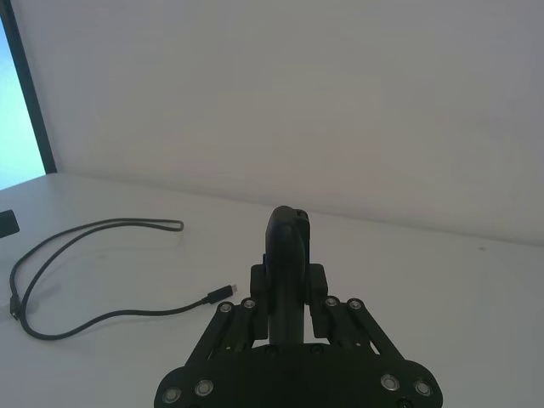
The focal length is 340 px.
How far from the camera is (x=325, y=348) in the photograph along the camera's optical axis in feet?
0.37

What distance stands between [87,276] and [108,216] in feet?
0.53

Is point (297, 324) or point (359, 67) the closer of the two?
point (297, 324)

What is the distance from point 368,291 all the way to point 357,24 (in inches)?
14.35

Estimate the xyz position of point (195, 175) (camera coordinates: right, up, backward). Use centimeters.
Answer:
(-15.0, 5.8, -67.4)

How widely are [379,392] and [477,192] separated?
477 mm

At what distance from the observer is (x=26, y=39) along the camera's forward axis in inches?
28.17

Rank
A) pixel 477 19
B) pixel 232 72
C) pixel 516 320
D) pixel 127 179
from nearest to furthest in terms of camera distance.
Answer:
1. pixel 516 320
2. pixel 477 19
3. pixel 232 72
4. pixel 127 179

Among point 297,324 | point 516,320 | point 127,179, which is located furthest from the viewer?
point 127,179

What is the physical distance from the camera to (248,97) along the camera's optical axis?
1.876 ft

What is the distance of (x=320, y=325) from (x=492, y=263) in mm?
374

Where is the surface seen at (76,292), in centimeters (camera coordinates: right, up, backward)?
(-22.5, -10.2, -38.4)

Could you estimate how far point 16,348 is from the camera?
0.33 metres

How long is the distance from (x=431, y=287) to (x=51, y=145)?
0.88m

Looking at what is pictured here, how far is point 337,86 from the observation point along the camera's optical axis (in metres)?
0.51

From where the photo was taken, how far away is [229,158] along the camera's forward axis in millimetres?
630

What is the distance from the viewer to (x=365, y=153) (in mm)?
530

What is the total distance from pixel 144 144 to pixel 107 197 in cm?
14.5

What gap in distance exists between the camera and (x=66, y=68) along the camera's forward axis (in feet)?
2.30

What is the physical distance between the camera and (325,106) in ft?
1.74

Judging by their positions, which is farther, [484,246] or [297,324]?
[484,246]

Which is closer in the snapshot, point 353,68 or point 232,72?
point 353,68

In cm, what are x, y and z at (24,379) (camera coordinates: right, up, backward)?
(-22.5, -16.0, -30.4)
